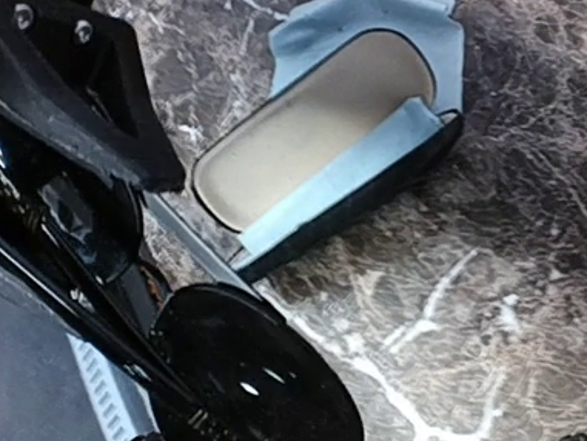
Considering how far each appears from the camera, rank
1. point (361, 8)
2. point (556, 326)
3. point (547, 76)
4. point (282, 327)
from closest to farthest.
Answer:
point (282, 327) → point (556, 326) → point (547, 76) → point (361, 8)

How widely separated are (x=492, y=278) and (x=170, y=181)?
185mm

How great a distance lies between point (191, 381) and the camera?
11.3cm

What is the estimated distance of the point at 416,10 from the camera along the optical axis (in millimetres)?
296

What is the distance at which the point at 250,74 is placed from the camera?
1.259ft

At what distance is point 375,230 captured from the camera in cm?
29.1

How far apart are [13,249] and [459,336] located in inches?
8.03

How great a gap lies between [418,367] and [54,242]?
0.20m

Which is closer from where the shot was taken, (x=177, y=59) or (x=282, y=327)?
(x=282, y=327)

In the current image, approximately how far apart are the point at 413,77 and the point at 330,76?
45 mm

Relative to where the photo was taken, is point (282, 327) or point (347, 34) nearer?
point (282, 327)

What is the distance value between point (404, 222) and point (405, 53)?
0.09 meters

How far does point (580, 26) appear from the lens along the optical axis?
24.3 centimetres

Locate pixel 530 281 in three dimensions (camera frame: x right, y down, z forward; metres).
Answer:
(0.112, 0.030, 0.233)

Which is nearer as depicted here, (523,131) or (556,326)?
(556,326)

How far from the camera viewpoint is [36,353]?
18.58 inches

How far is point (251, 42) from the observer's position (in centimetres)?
39.3

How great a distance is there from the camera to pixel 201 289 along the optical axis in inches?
4.60

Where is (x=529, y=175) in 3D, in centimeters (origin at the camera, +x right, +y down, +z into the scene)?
(11.8, -2.2, 24.5)

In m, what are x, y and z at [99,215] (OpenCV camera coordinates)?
(-0.045, -0.001, 0.118)

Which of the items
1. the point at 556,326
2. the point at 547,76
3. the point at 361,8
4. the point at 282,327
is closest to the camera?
the point at 282,327

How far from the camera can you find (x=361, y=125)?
290mm

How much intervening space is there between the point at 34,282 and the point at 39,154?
30mm
